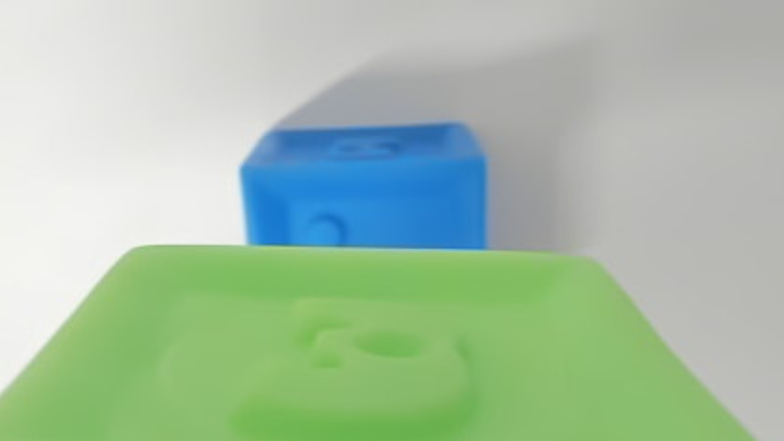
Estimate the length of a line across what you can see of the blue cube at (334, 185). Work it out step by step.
True span ≈ 5.3 cm
Edges: (244, 185), (485, 185)
Span in the image = 485 - 244 = 241 px
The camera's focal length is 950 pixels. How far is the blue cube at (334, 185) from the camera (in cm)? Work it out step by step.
Depth = focal length · true span / span in the image = 950 · 5.3 / 241 = 20.9 cm
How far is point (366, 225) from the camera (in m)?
0.211
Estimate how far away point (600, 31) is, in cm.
24.6
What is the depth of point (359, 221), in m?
0.210
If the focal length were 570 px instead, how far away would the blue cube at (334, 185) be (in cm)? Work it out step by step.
Depth = focal length · true span / span in the image = 570 · 5.3 / 241 = 12.5 cm
